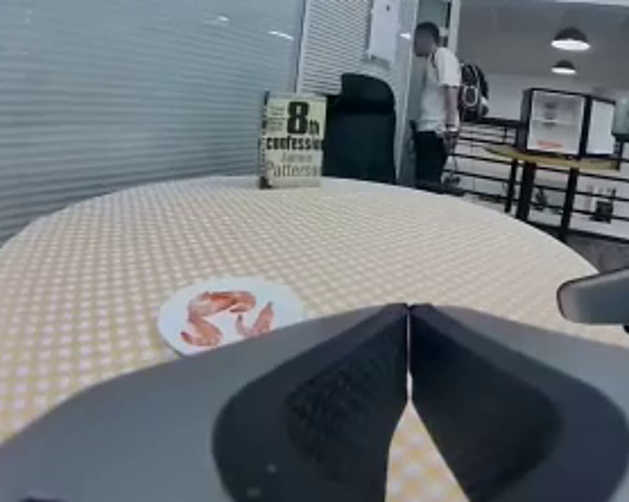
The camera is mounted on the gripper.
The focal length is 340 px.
> Can the camera see the plate right now? (Y/N)
Y
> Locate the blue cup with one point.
no blue cup in this image
